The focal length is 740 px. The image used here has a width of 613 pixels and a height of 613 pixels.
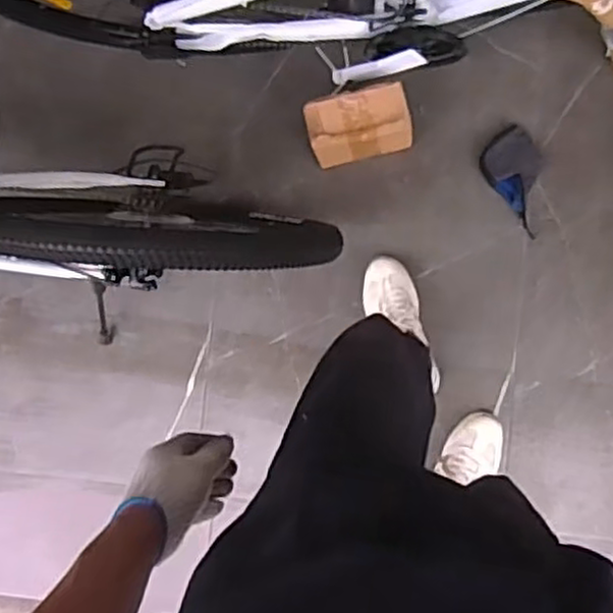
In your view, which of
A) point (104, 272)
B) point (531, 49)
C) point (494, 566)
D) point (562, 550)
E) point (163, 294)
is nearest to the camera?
point (494, 566)

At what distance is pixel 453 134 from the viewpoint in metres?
1.394

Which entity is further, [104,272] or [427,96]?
[427,96]

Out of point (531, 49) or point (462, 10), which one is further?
point (531, 49)

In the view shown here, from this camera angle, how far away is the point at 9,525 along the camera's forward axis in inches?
62.06

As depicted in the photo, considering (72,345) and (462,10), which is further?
(72,345)

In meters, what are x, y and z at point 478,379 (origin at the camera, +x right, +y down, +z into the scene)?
(0.329, 0.136, 1.404)

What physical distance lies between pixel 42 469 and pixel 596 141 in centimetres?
126.7

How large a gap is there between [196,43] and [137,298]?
21.36 inches

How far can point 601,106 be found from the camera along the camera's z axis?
1369mm

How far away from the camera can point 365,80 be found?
1333 millimetres

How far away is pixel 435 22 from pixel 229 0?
13.77 inches

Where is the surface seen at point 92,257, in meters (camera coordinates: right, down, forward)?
(-0.318, -0.078, 1.135)

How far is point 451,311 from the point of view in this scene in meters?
1.416

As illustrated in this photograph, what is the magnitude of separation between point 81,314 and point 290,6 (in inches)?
28.26

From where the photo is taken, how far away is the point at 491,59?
4.459ft

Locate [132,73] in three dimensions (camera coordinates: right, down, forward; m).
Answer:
(-0.332, -0.451, 1.425)

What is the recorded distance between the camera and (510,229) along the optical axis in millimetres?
1381

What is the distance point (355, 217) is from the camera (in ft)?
4.691

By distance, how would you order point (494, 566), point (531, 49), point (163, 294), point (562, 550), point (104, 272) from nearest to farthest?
point (494, 566)
point (562, 550)
point (104, 272)
point (531, 49)
point (163, 294)

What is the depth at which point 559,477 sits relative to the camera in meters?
1.388

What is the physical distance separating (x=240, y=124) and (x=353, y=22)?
0.368 m

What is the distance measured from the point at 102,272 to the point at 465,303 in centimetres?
67.5
